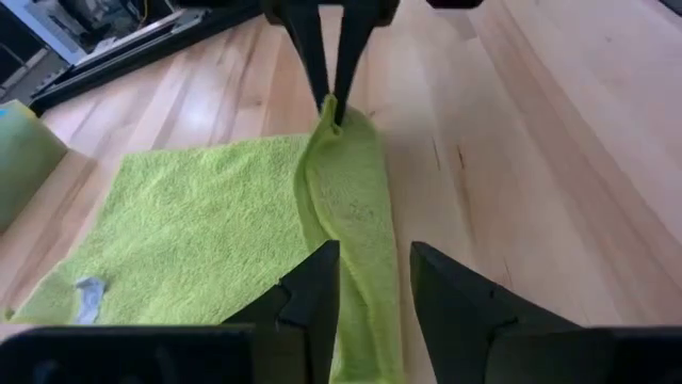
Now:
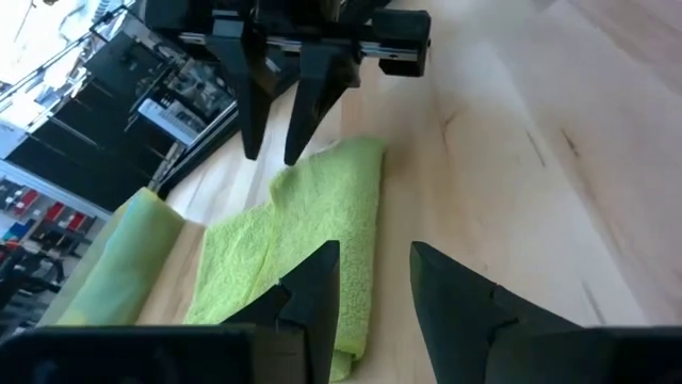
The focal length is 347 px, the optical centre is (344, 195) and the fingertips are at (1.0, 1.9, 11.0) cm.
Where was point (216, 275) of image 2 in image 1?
[125, 208]
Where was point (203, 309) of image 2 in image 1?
[102, 241]
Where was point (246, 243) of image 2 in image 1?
[166, 186]
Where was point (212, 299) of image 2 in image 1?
[115, 233]
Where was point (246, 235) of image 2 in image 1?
[168, 177]
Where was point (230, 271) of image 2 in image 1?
[141, 210]
